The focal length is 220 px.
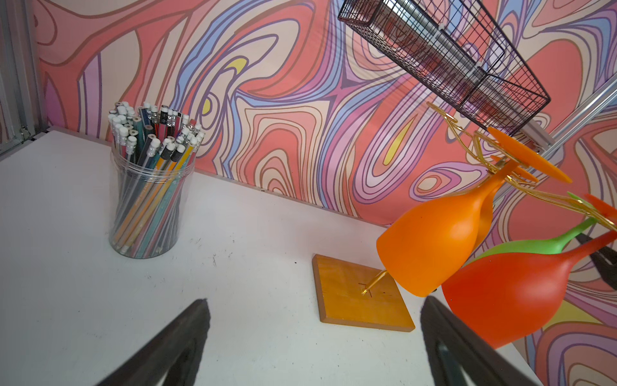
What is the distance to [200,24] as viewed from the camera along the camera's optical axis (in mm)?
382

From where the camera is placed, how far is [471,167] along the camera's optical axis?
0.708 m

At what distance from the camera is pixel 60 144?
1.219 feet

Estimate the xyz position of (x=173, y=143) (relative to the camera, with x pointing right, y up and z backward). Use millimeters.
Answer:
(-145, 46, -228)

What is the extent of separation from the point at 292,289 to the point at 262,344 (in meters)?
0.098

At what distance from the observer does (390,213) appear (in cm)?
75.4

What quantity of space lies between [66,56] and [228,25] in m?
0.274

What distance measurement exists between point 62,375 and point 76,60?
441 mm

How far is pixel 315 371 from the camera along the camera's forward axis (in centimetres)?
30.6

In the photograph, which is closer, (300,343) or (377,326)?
(300,343)

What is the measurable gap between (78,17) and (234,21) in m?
0.238

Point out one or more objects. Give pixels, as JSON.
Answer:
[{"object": "orange wine glass", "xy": [431, 240]}]

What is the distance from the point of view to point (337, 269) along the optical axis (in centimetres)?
44.5

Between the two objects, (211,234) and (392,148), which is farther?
(392,148)

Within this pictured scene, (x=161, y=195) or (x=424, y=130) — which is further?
(x=424, y=130)

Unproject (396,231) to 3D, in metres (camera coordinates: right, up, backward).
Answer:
(0.104, -0.047, -0.261)

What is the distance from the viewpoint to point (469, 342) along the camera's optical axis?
0.075m

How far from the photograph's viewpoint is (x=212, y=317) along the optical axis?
0.294m
